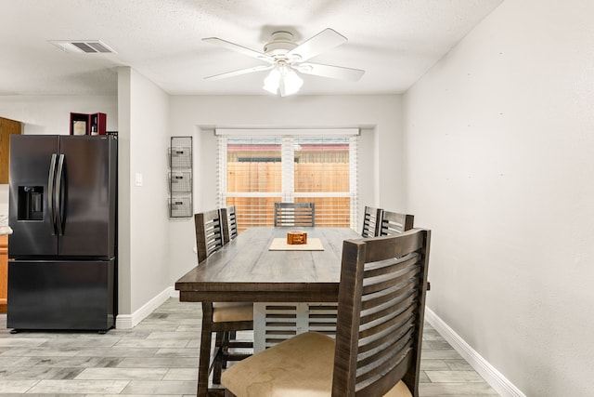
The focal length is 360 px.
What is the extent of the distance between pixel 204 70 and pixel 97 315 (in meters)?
2.39

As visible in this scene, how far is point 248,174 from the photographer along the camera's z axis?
15.3ft

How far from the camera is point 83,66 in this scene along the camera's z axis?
10.9 ft

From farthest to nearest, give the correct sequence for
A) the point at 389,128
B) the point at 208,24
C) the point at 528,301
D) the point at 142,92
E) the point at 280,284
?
1. the point at 389,128
2. the point at 142,92
3. the point at 208,24
4. the point at 528,301
5. the point at 280,284

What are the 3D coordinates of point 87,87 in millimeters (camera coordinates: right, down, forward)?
(-2323, -1226, 3963)

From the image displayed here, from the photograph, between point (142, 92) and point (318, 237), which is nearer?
point (318, 237)

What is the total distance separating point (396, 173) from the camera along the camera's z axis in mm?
4246

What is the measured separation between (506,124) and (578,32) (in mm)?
616

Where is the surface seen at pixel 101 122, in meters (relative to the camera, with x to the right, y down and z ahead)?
(-1.84, -0.72, 3.37)

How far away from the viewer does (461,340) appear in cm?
263

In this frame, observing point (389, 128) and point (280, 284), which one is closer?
point (280, 284)

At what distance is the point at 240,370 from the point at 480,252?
189 centimetres

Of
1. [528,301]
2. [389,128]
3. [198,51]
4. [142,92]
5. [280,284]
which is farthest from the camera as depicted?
[389,128]

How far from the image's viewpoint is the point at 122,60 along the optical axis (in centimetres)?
317

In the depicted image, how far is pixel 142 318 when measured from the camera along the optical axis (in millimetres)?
3436

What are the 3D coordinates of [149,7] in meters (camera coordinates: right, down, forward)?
(-0.93, -1.20, 2.26)

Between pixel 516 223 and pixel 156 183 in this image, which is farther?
pixel 156 183

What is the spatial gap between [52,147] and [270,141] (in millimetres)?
2386

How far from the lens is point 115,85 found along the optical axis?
3.88 metres

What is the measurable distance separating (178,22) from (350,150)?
2.69 meters

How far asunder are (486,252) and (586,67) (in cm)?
121

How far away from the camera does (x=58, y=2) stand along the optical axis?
86.2 inches

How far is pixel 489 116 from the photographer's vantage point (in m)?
2.30
